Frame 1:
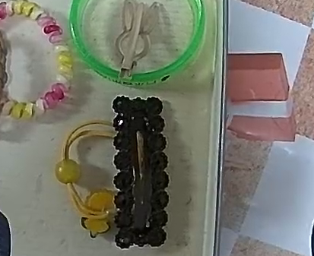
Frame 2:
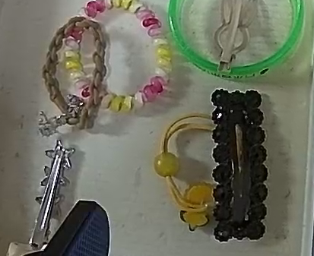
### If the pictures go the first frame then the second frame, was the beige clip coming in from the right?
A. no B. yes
A

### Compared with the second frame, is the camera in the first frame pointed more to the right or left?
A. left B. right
B

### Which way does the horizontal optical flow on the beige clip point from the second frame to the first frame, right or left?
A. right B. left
B

